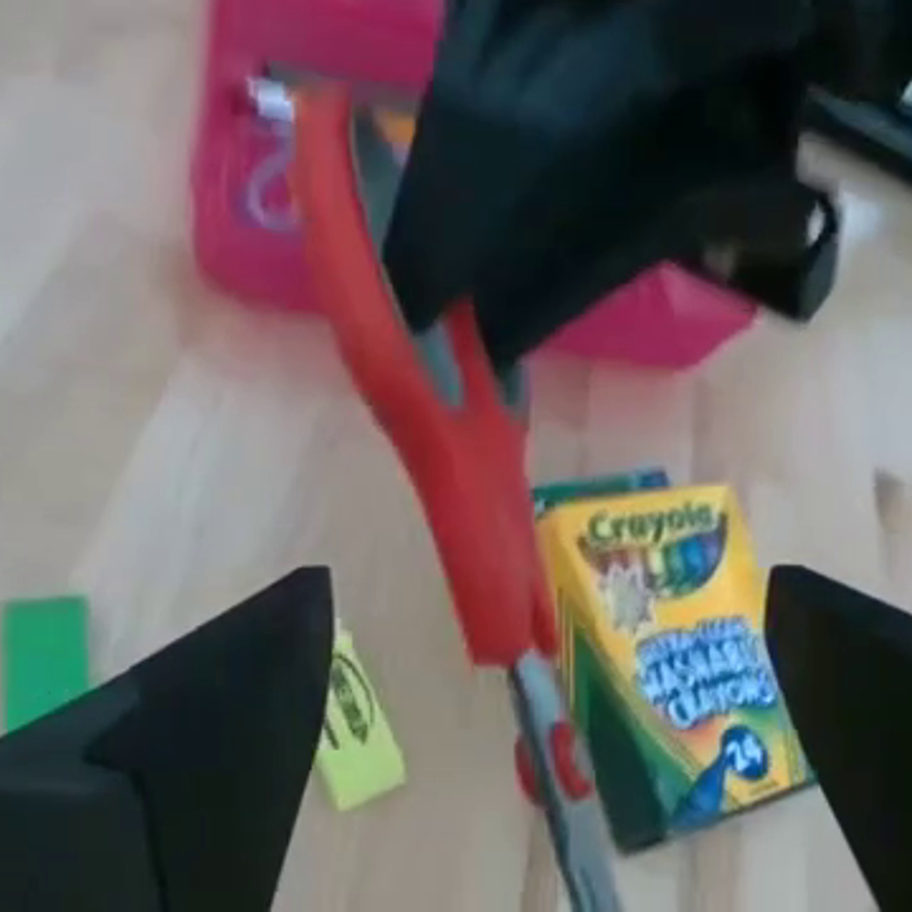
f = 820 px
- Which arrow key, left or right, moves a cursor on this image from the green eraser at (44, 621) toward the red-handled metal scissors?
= right
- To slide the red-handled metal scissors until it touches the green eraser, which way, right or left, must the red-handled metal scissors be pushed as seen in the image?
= left
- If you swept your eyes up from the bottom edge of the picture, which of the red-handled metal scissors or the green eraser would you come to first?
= the green eraser
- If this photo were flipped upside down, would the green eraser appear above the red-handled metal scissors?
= yes
